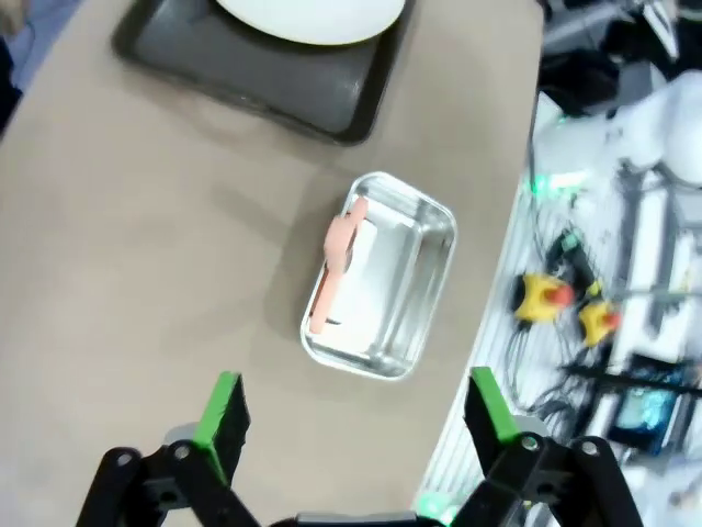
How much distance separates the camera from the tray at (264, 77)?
Approx. 373 mm.
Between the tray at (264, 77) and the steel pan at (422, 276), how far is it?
Approx. 270 mm.
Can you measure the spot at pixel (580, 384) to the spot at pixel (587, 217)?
Approx. 388 mm.
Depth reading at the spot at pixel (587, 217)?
Approx. 801 mm.
